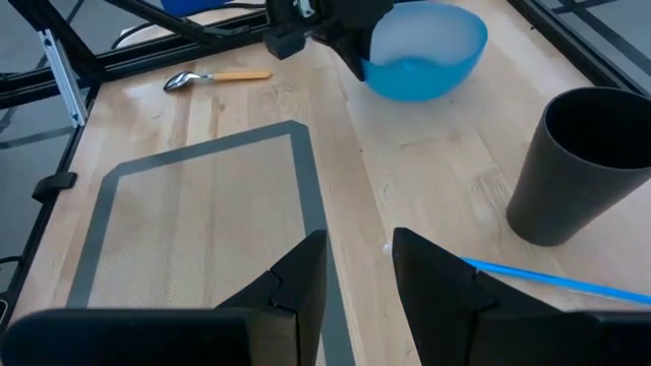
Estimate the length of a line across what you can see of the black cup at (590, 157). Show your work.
Real size ≈ 13.7 cm
Opposite edges: (560, 244), (615, 89)
Size in the image = √((615 − 560)² + (244 − 89)²) = 164 px
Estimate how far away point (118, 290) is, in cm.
35.4
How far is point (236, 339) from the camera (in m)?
0.04
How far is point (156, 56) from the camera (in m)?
0.59
